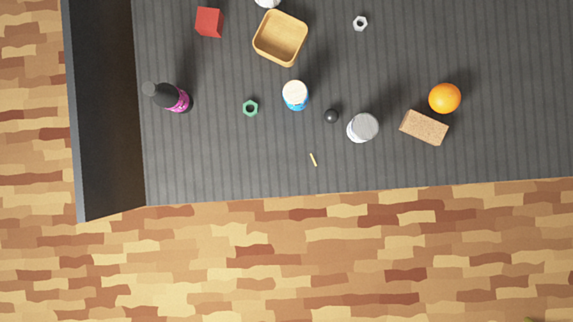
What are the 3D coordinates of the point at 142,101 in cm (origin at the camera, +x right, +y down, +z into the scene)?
(-39.7, -16.4, 111.5)

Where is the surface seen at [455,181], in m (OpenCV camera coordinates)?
(0.442, 0.054, 1.056)

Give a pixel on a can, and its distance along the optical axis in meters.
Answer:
(362, 128), 0.952 meters

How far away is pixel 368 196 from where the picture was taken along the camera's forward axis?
1697 millimetres

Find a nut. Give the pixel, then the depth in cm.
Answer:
[247,105], 107.9 cm

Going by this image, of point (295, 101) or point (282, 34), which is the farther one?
point (282, 34)

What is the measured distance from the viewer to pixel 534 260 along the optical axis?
1.65 metres

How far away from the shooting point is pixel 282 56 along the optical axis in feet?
3.56

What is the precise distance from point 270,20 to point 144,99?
0.41m

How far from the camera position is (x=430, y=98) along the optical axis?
1021 mm

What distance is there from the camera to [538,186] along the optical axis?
1.65 metres

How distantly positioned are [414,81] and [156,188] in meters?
0.75

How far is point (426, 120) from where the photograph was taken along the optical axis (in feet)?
3.34

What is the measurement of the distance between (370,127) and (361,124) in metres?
0.02

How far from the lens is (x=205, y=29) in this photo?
1.04 m

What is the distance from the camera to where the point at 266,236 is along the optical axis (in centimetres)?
172.8

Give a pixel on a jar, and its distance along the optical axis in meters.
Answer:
(295, 94), 0.956 meters

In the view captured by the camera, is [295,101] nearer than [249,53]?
Yes

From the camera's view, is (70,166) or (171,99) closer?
(171,99)

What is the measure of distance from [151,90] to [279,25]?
404mm
